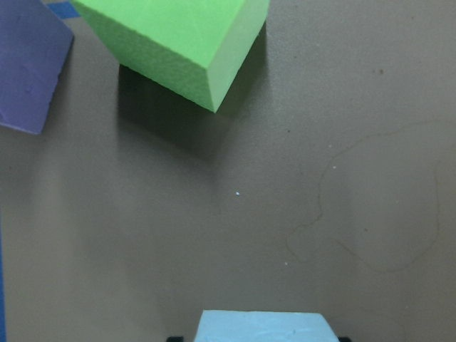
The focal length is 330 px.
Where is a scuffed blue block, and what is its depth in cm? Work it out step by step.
Location: (219, 325)
Opposite edges: (199, 326), (329, 326)
Size in pixels = 329 − 199 = 130 px
Real size ≈ 6.1 cm
Distance from the camera = focal length × real size / size in pixels = 330 × 6.1 / 130 = 15.5 cm
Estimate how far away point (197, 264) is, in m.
0.169
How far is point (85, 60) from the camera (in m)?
0.180
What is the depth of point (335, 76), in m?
0.176
